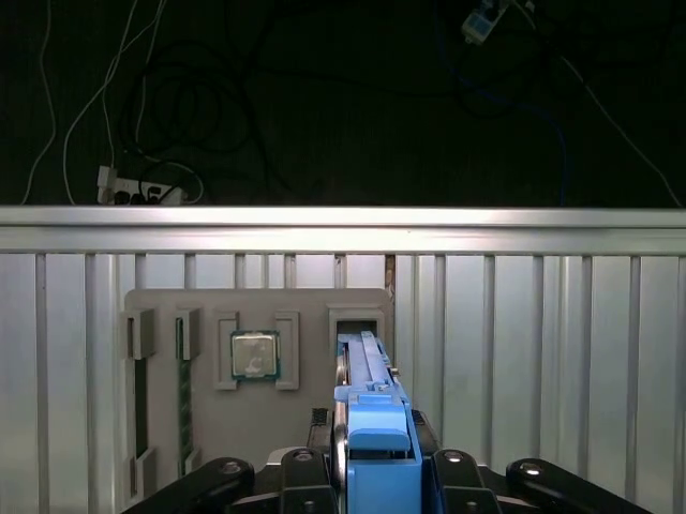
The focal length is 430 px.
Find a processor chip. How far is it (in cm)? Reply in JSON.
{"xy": [254, 354], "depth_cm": 31.7}
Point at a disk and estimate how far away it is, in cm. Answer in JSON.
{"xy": [375, 427], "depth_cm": 12.2}
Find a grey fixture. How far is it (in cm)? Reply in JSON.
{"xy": [214, 317], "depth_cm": 32.3}
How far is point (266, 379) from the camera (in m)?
0.33
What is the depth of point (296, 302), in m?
0.33
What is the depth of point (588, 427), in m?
0.34
